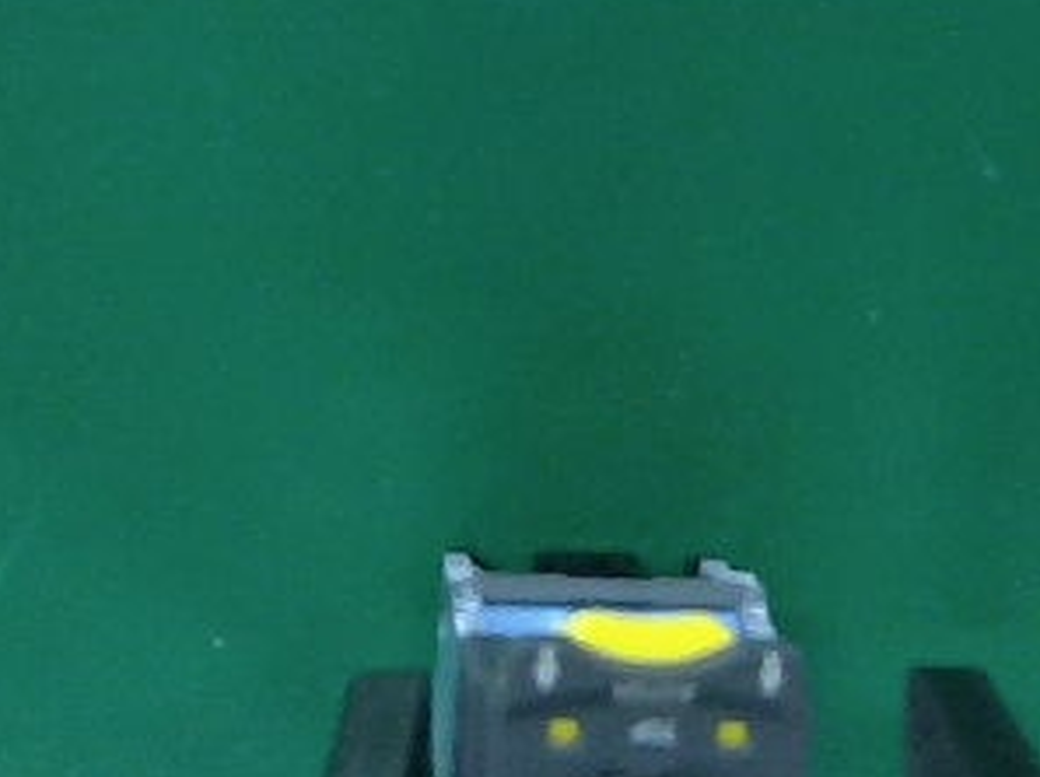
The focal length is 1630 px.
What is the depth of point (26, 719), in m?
0.165
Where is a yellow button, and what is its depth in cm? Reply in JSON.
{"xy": [635, 638], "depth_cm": 14.1}
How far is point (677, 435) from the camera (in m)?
0.163
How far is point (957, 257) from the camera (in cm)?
16.2
